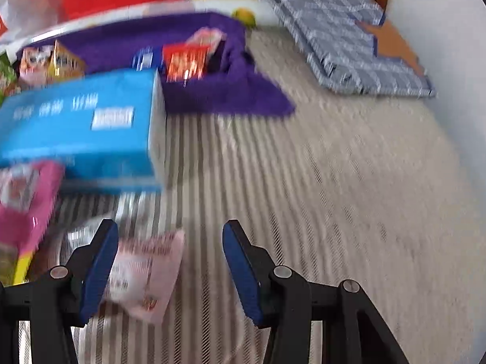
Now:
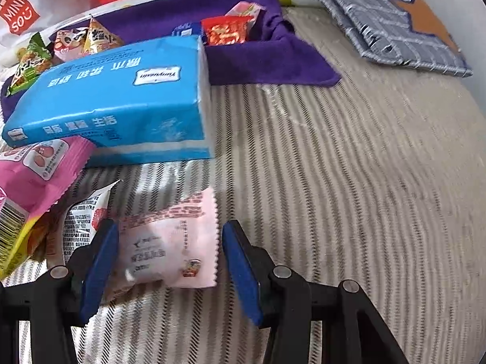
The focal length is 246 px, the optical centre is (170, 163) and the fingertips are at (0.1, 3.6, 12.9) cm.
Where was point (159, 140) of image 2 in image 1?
[115, 176]
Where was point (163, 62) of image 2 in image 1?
[119, 102]
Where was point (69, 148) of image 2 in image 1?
[40, 175]
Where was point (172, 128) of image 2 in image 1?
[125, 168]
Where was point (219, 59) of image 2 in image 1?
[176, 90]
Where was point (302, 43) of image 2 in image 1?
[258, 77]
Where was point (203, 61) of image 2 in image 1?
[158, 99]
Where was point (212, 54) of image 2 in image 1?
[168, 87]
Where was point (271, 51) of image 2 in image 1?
[227, 85]
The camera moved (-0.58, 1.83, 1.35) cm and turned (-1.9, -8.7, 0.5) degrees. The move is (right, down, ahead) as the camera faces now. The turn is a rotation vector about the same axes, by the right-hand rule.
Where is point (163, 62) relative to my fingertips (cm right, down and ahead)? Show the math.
Same point in image 1: (119, 102)
Lens distortion: too large to triangulate
Depth ≈ 14.2 cm
Right of the camera ≈ -0.4 cm
Down from the camera ≈ -6.2 cm
From the fingertips = (right, down, depth) − fingertips = (-0.4, -6.2, 14.2) − (0.1, 3.6, 12.9) = (-0.5, -9.8, 1.3) cm
Would the fingertips close on that exact spot? no
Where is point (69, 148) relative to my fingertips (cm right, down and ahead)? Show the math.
Same point in image 1: (40, 175)
Lens distortion: too large to triangulate
Depth ≈ 13.7 cm
Right of the camera ≈ -6.0 cm
Down from the camera ≈ -0.9 cm
From the fingertips = (right, down, depth) − fingertips = (-6.0, -0.9, 13.7) − (0.1, 3.6, 12.9) = (-6.1, -4.5, 0.8) cm
Would the fingertips close on that exact spot? no
